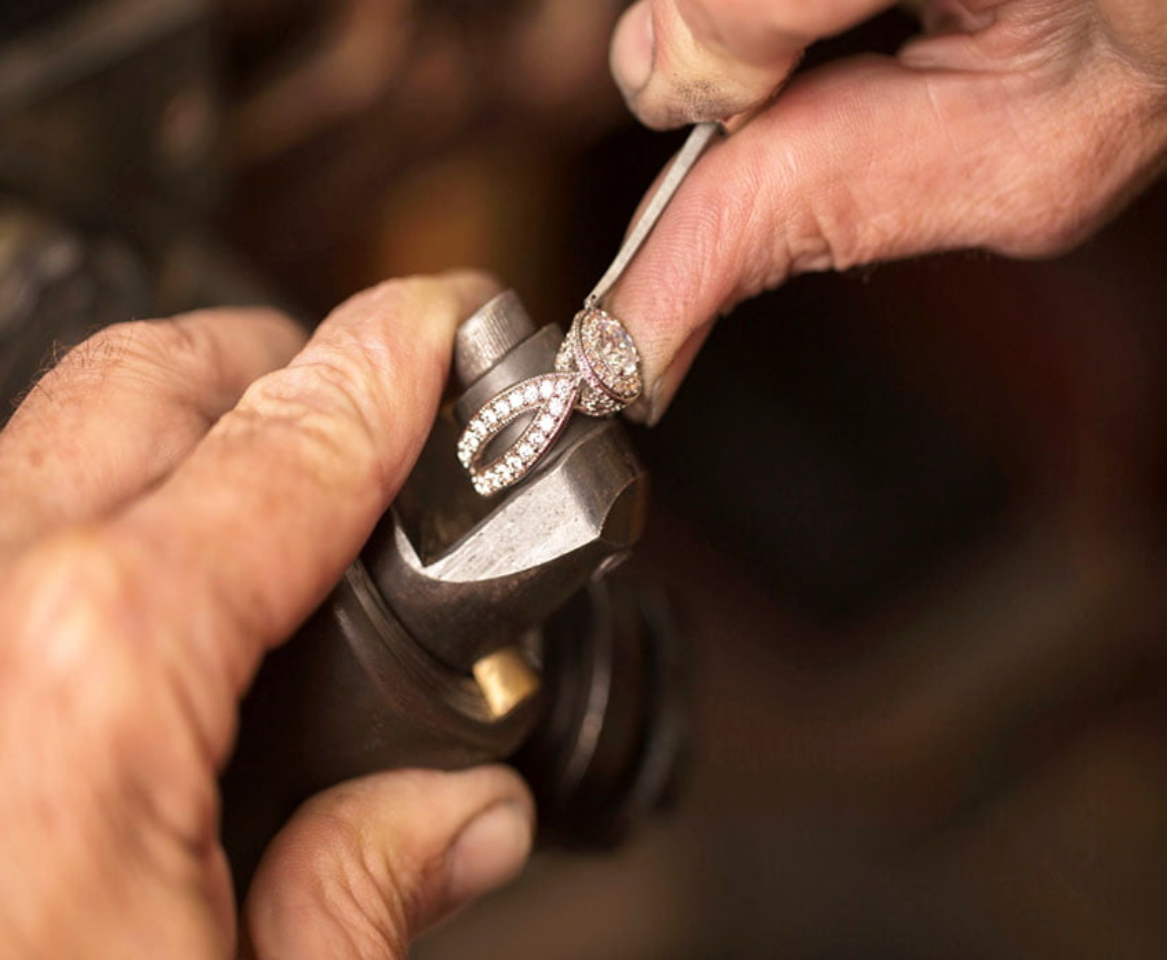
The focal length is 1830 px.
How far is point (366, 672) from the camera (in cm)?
21.1
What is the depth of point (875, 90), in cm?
23.8
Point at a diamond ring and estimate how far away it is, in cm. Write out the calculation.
Location: (553, 400)
Endpoints: (469, 473), (629, 334)
Apparent size = √((629 − 469)² + (473 − 334)²) = 212 px
True size ≈ 2.5 cm
Distance = focal length × true size / apparent size = 1830 × 2.5 / 212 = 21.6 cm
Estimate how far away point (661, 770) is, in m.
0.278
